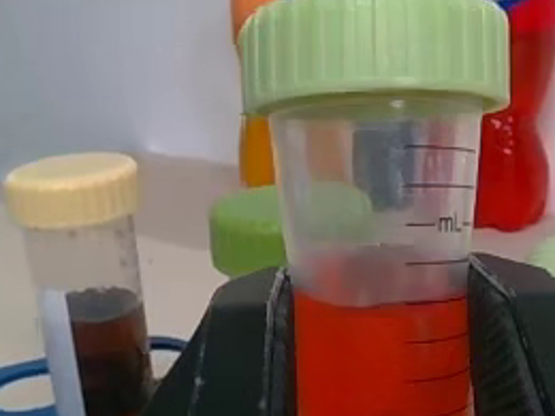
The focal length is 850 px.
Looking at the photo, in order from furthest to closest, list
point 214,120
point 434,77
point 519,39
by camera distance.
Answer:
point 214,120 → point 519,39 → point 434,77

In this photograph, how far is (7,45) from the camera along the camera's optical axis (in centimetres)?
89.2

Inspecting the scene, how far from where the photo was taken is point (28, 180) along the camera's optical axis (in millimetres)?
210

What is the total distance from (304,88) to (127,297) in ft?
0.455

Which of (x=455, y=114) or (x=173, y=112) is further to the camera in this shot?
(x=173, y=112)

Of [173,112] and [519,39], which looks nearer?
[519,39]

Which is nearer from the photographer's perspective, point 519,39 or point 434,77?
point 434,77

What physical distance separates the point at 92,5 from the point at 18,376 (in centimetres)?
59.2

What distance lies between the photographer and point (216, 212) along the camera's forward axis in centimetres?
17.2

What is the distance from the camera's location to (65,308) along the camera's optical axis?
0.215m

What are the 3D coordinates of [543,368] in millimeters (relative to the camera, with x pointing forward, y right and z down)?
(73, 24, 14)

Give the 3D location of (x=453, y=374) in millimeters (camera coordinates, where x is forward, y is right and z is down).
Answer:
(105, 22, 21)

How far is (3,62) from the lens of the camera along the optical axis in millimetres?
903

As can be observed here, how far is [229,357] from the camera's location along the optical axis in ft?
0.262

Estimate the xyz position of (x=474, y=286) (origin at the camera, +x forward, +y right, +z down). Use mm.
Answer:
(103, 24, 10)

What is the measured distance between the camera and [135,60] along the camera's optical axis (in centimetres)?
78.8

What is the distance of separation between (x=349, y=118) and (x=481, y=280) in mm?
26

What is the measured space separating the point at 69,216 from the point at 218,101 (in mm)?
540

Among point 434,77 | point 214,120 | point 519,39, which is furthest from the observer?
point 214,120

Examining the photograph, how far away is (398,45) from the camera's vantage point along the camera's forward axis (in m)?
0.088

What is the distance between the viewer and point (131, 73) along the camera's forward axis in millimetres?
797

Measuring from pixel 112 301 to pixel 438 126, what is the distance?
139 mm

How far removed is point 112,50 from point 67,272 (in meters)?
0.621
